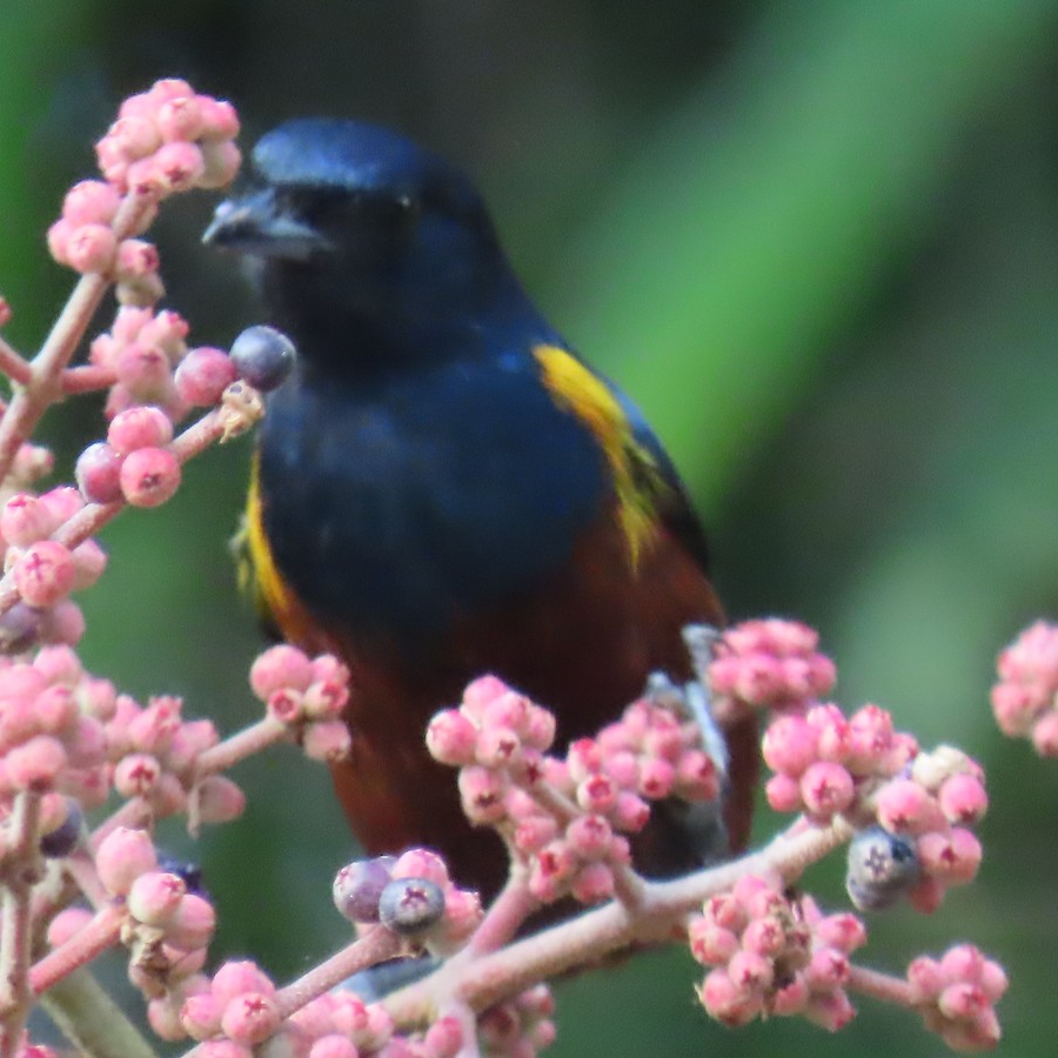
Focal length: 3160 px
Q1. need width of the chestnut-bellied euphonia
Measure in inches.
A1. 1.6 inches

